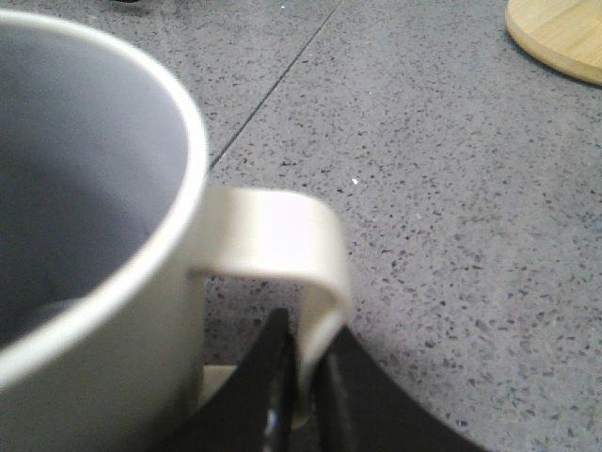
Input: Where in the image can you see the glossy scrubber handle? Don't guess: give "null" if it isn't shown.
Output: null
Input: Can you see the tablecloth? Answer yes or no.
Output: No
Input: I wonder if the point at 229,338 is further away from the camera than the point at 74,379. Answer yes or no.
Output: Yes
